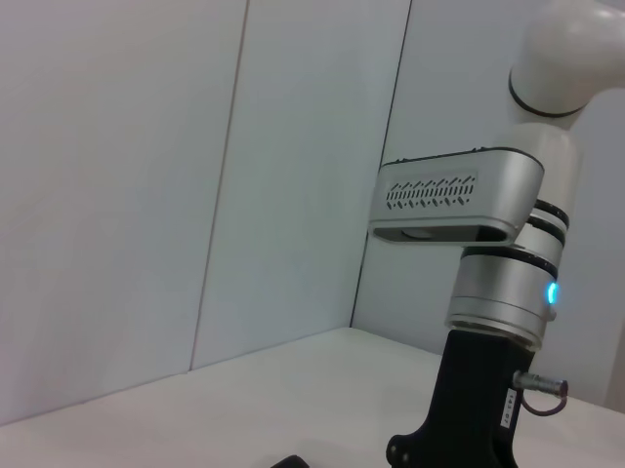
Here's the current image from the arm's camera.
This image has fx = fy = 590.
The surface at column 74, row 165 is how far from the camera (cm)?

47.9cm

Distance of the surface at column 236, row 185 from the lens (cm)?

65.9cm

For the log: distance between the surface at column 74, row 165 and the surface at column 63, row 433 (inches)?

8.6in

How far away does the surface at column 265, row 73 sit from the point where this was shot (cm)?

66.4cm

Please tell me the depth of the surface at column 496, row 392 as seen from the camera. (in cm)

35.0cm

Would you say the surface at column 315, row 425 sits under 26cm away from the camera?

no

